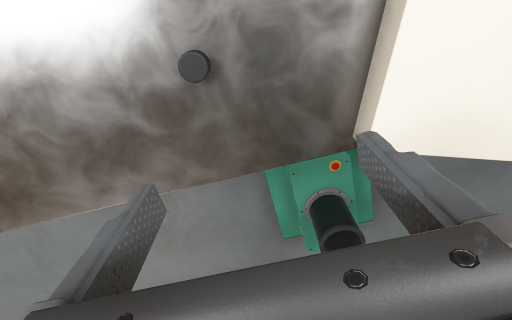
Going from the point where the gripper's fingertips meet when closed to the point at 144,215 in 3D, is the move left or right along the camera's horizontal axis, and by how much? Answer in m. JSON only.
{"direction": "left", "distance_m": 0.054}

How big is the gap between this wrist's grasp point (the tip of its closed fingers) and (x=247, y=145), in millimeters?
200

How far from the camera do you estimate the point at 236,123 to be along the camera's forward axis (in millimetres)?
337

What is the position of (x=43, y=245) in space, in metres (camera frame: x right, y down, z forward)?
(-1.210, 0.487, 1.579)

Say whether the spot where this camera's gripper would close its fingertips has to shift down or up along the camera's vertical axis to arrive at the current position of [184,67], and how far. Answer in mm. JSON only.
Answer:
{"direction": "up", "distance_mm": 104}

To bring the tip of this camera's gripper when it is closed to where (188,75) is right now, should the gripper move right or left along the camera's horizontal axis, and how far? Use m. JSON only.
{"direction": "left", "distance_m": 0.071}

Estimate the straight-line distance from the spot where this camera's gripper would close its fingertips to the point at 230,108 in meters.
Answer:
0.192

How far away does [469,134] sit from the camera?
0.985 feet

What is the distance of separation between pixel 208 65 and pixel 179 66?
0.030 metres

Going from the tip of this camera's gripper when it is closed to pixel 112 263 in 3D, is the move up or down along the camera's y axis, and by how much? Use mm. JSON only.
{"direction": "down", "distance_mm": 31}

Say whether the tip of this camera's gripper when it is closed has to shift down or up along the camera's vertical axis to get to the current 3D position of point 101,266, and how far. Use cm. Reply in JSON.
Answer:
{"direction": "down", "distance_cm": 3.0}

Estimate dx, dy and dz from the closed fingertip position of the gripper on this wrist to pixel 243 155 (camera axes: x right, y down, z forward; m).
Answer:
(-0.016, -0.014, 0.204)

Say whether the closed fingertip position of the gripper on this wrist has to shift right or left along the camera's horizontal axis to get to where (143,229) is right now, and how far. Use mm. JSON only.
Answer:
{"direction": "left", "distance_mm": 54}

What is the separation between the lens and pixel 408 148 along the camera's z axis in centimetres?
30.6

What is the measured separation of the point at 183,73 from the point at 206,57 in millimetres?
30

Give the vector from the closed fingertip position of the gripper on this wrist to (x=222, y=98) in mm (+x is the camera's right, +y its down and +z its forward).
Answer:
(-39, -80, 171)

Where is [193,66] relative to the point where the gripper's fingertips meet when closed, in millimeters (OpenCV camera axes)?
(-65, -105, 136)

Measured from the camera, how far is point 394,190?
0.106 m

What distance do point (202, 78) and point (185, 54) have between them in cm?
2.8

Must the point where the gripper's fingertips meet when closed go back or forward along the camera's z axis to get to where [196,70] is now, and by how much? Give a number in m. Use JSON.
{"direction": "forward", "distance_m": 0.138}
